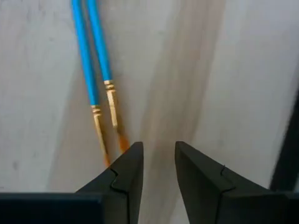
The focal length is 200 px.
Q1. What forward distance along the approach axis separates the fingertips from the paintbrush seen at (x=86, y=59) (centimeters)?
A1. 1.5 cm.

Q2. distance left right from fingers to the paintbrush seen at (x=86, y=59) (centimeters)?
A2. 4.0 cm to the left.

